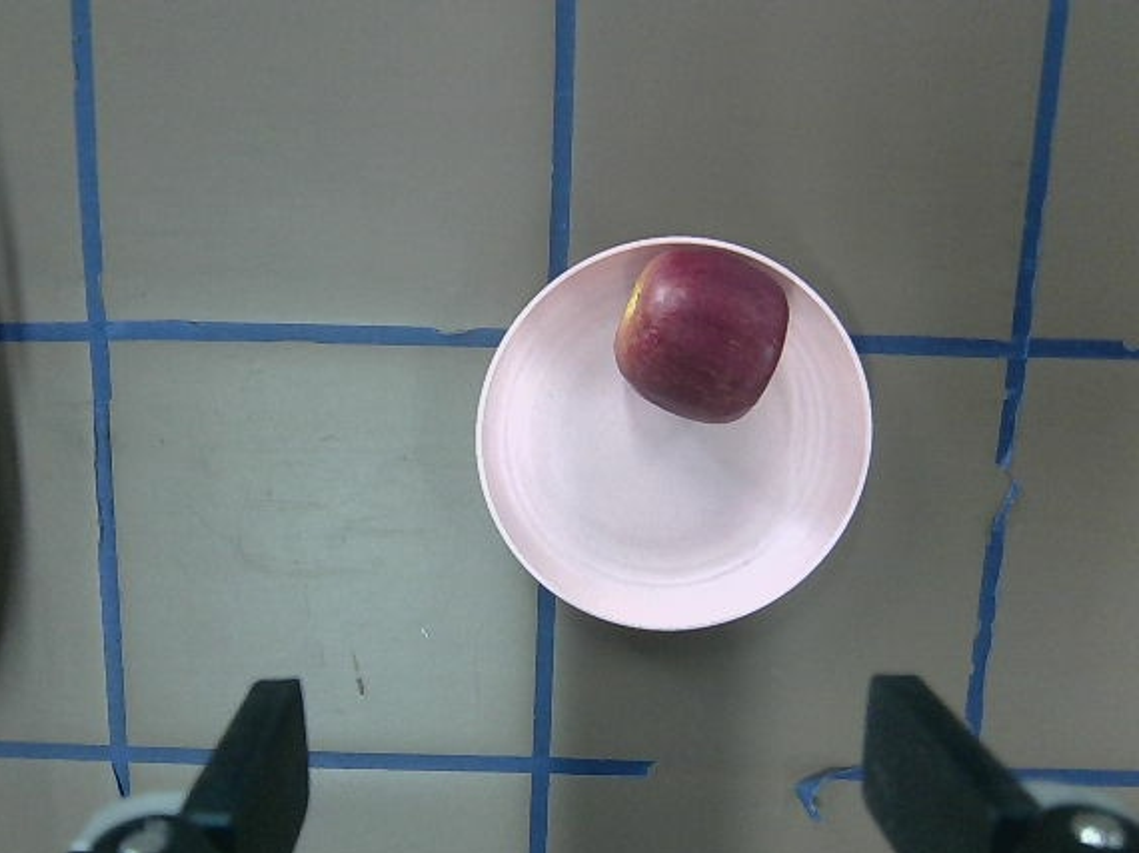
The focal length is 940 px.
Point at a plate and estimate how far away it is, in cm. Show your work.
Pixel: (662, 520)
Endpoints: (533, 574), (814, 293)
Span in the image = √((814 − 533)² + (574 − 293)²) = 397 px
True span ≈ 19.6 cm
Distance = focal length × true span / span in the image = 940 × 19.6 / 397 = 46.4 cm
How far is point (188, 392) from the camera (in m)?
0.494
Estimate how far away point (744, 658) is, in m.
0.516
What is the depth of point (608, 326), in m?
0.474
